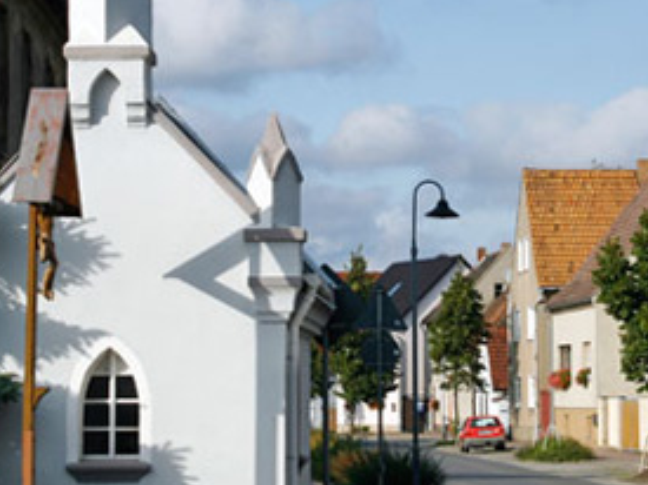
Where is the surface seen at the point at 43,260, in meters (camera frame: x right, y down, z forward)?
(-2.61, 0.16, 17.34)

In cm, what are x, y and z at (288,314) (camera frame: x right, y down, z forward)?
(-34, 69, 1785)

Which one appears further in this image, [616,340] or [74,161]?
[616,340]

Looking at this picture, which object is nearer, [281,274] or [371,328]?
[281,274]

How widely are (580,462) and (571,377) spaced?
11550 mm

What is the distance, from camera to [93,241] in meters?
18.0

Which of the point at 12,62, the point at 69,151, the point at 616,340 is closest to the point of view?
the point at 69,151

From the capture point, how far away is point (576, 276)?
7104 centimetres

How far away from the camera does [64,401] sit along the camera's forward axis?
58.8 feet

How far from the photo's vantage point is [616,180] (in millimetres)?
75452

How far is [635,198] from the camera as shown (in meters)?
70.8

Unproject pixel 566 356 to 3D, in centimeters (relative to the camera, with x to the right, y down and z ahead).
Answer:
(934, 440, 7117)

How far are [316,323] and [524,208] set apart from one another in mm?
55763

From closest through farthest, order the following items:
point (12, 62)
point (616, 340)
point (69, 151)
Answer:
point (69, 151) → point (12, 62) → point (616, 340)

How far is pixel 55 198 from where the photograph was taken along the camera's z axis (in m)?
16.2

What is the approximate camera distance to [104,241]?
18.0 m

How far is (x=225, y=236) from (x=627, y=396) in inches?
1838

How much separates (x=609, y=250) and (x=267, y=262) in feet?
95.6

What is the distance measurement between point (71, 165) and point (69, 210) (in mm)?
426

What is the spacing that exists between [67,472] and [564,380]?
5246 cm

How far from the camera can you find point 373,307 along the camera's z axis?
88.9 feet

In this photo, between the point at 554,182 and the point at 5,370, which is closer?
the point at 5,370

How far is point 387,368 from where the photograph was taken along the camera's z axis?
89.3 ft
